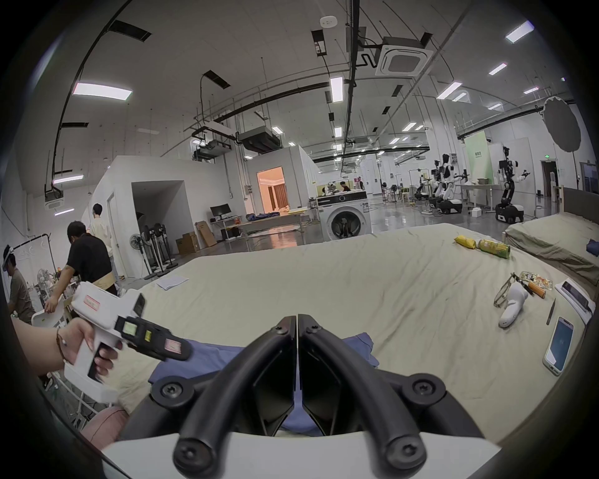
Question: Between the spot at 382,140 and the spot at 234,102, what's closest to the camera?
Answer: The spot at 234,102

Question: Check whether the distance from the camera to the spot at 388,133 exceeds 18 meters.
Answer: No

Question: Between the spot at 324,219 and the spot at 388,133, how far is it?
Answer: 8.51 meters

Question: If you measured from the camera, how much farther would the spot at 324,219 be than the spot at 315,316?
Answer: 1.62 meters

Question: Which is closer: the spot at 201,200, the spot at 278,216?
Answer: The spot at 278,216

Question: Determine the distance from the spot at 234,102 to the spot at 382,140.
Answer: 7.14 meters

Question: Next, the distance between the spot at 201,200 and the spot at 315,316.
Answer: 6.25 meters

